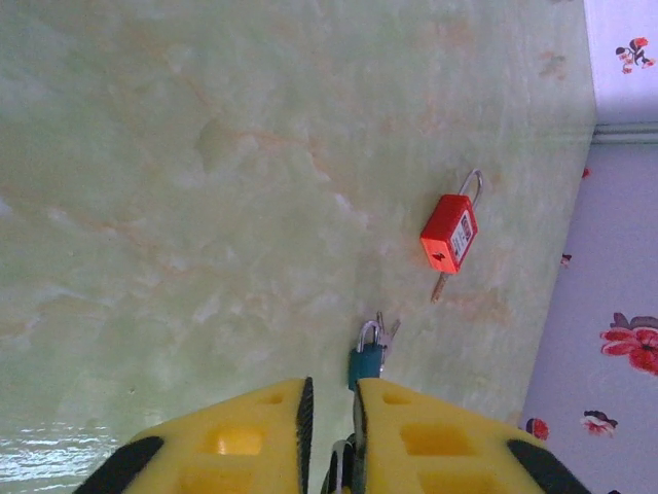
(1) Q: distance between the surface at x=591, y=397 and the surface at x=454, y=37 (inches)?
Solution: Around 23.9 inches, point to point.
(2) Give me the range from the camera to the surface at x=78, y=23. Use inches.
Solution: Looks like 4.6 inches.
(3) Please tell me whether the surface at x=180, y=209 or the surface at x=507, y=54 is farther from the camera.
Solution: The surface at x=507, y=54 is further.
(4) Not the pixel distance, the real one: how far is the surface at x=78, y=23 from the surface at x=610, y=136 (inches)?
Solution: Roughly 33.4 inches in a straight line.
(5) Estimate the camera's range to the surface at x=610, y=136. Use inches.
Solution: Estimated at 28.4 inches.
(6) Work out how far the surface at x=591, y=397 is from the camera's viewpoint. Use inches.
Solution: 24.7 inches from the camera.
